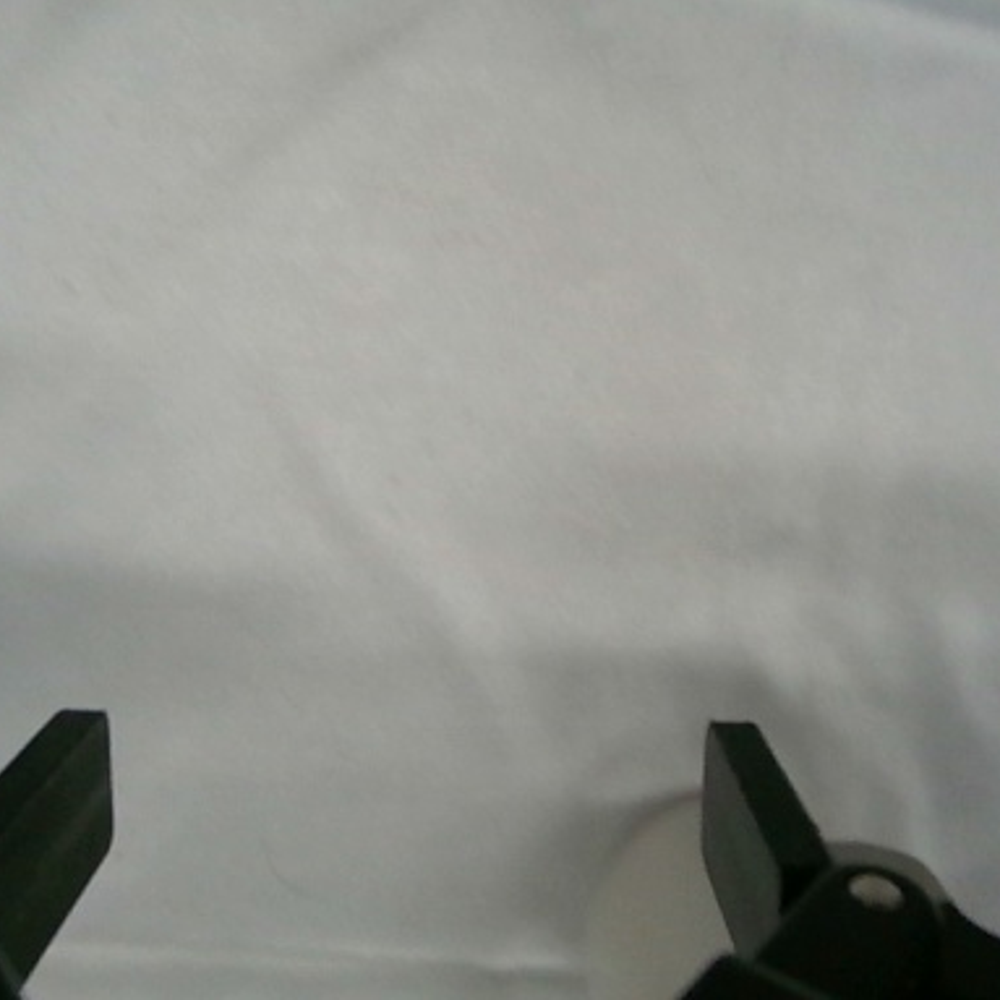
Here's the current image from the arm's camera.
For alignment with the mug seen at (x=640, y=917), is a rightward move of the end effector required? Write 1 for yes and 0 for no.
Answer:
1
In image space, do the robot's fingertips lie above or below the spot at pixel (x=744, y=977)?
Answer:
Above
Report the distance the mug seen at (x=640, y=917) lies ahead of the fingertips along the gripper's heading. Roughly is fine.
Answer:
124 millimetres
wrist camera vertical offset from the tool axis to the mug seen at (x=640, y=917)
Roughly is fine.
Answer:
Down by 106 millimetres
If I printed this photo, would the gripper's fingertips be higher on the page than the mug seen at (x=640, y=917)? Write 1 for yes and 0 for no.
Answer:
1
